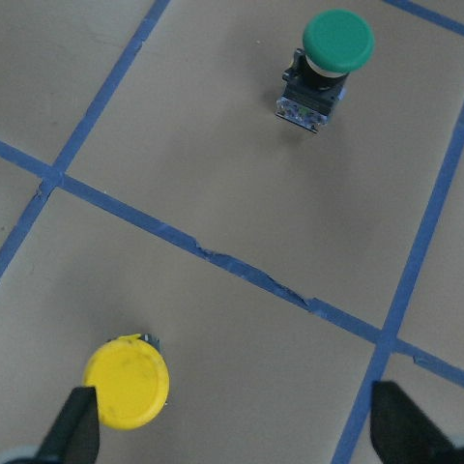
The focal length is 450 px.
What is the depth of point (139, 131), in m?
0.310
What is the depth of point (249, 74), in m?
0.321
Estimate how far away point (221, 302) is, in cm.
28.4
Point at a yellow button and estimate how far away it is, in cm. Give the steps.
Location: (126, 371)
Opposite edges: (110, 342), (146, 422)
Size in pixels = sqrt((146 - 110)^2 + (422 - 342)^2) = 88 px
Actual size ≈ 3.8 cm
Depth = focal length * actual size / size in pixels = 450 * 3.8 / 88 = 19.4 cm
